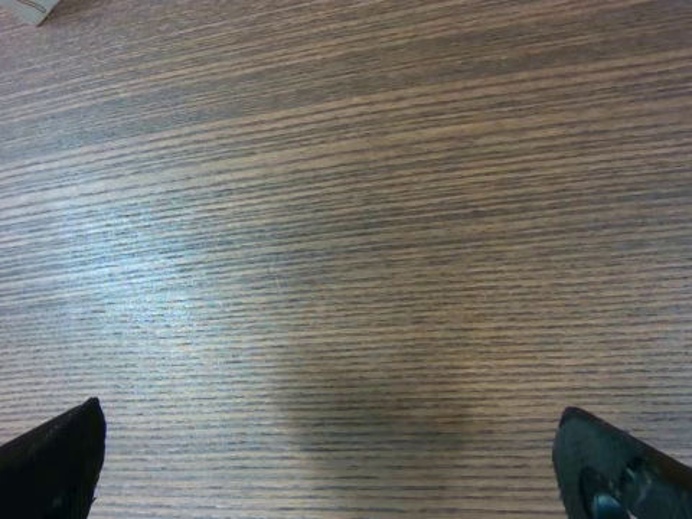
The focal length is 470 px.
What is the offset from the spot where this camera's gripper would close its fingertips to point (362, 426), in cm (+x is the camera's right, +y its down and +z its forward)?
(0.8, 1.3, 3.8)

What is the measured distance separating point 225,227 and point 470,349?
0.08m

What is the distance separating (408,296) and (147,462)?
0.10 m

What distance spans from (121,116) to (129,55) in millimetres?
21

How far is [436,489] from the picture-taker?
128 millimetres

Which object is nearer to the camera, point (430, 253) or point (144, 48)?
point (430, 253)

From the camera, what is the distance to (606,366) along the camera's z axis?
12.3 cm

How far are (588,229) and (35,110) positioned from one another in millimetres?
184

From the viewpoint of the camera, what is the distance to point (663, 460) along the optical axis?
72mm

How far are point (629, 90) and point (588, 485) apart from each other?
0.10 m

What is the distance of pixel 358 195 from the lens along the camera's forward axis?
0.453 ft

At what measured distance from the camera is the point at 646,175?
0.12m

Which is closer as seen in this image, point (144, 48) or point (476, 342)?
point (476, 342)

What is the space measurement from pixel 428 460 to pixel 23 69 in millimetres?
190

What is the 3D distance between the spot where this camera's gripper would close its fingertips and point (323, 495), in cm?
5.1

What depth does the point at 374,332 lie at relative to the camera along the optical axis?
0.13 m

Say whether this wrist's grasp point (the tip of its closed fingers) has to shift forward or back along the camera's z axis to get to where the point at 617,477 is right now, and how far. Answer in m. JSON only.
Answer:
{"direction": "back", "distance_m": 0.018}

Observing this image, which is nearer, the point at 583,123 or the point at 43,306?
the point at 583,123

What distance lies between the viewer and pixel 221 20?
5.92 inches

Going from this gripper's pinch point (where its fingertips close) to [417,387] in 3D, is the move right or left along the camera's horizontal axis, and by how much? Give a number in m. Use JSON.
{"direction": "right", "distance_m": 0.023}

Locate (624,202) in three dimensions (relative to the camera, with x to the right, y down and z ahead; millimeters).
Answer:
(74, -15, 125)

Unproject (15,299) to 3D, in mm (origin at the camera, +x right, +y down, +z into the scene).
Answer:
(-115, 14, 157)

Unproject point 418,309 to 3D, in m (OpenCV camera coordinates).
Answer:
(0.020, 0.014, 0.133)

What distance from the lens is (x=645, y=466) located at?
0.233ft

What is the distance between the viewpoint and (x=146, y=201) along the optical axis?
5.93 inches
